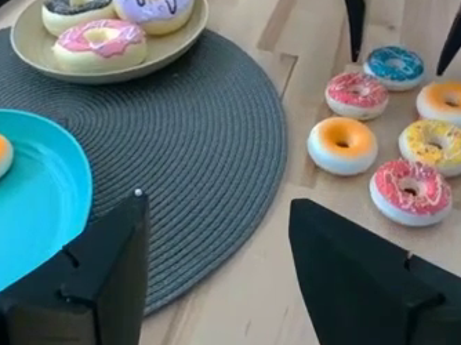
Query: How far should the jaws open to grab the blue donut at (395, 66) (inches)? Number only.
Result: 2
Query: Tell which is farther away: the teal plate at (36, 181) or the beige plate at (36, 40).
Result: beige plate
